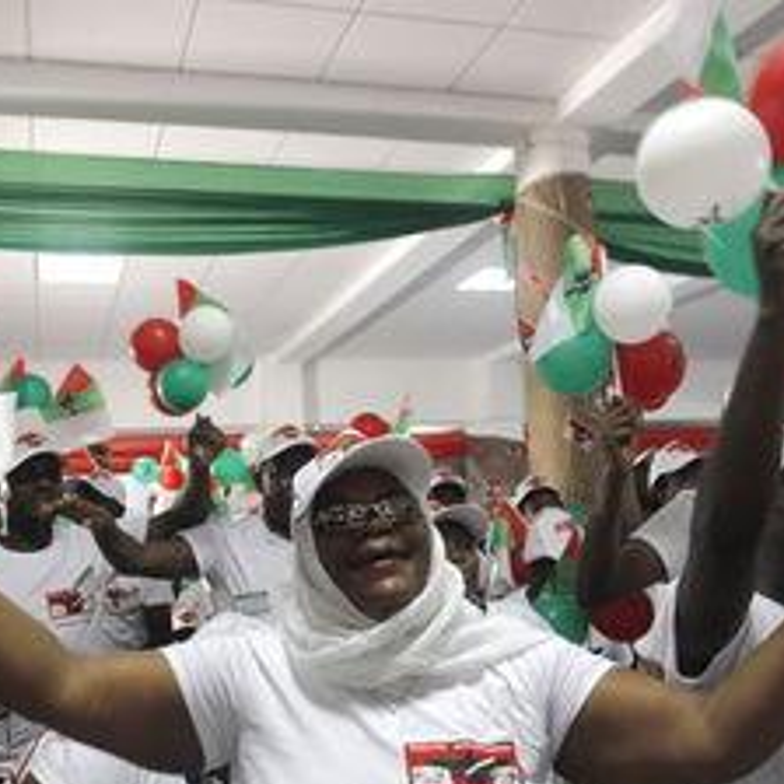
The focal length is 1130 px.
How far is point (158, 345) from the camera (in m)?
3.981
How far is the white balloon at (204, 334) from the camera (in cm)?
381.2
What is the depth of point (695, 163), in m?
1.521
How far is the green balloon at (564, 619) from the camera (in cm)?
362.5
